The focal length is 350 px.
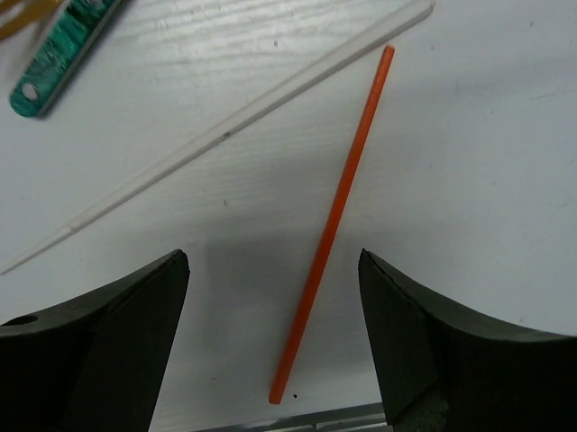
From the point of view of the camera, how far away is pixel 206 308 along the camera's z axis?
18.3 centimetres

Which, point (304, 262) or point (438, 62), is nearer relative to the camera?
point (438, 62)

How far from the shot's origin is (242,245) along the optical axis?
0.172 m

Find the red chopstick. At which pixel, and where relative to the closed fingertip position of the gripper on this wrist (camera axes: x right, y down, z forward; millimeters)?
(333,220), offset (27, -17, 19)

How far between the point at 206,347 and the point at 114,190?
0.311 ft

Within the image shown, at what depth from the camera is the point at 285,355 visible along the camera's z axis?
0.192m

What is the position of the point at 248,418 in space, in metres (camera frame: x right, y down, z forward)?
(-0.024, 0.117, 0.207)

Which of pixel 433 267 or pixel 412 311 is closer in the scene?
pixel 412 311

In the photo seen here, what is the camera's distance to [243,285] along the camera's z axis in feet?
0.588

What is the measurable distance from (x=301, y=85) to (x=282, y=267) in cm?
8.6

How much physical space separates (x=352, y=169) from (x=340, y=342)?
0.095 metres

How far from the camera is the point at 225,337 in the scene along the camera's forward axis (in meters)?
0.189

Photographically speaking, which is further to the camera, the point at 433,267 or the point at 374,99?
the point at 433,267

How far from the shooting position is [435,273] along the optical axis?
0.179 metres

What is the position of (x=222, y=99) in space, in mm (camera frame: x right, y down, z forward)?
(-28, -52, 151)

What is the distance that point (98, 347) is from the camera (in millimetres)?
80

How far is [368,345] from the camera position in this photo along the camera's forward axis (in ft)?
0.631

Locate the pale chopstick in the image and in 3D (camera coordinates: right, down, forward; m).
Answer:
[226,134], at (-0.027, -0.038, 0.153)

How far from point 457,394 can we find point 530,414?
0.016m
